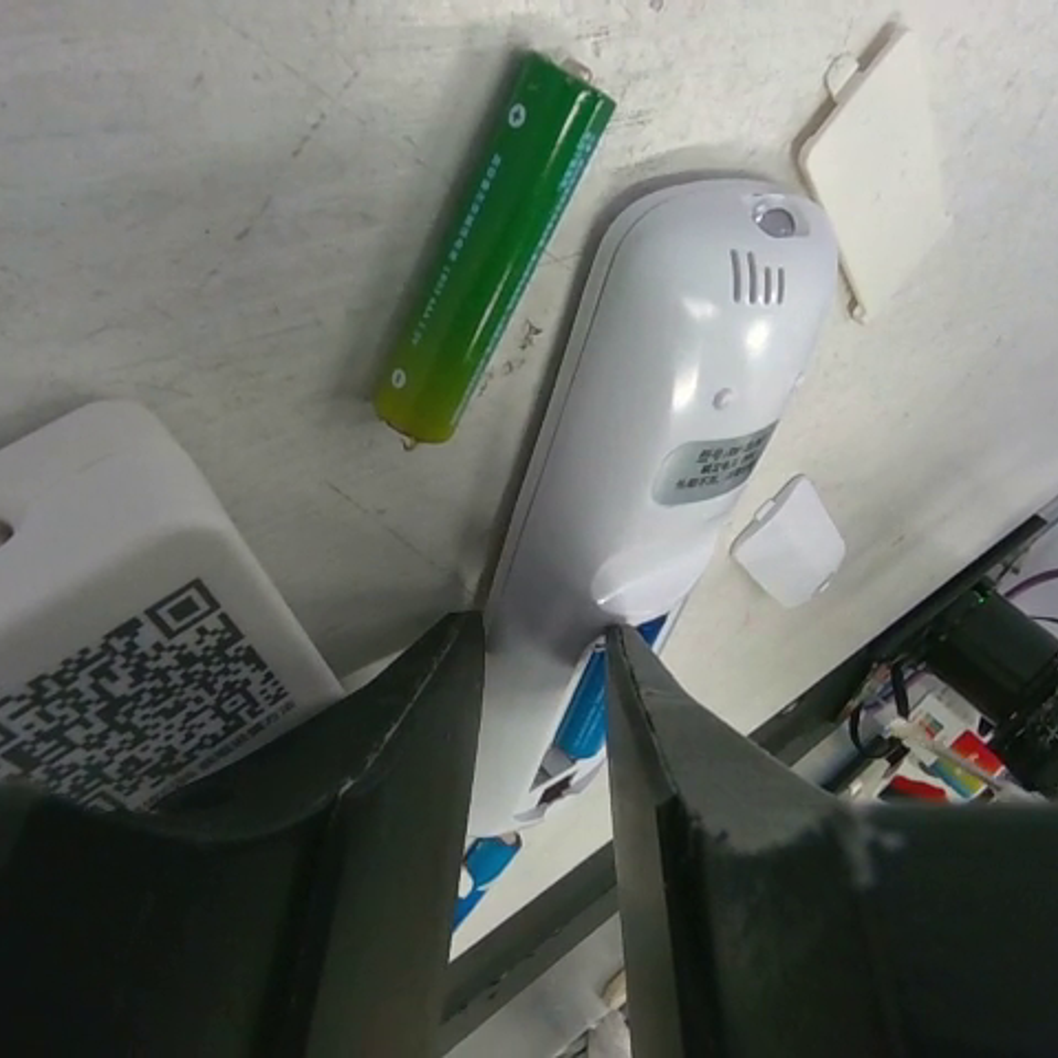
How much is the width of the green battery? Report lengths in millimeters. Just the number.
10

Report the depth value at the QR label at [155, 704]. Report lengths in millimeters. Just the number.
83

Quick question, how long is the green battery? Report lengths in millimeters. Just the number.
42

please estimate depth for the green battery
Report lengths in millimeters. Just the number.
86

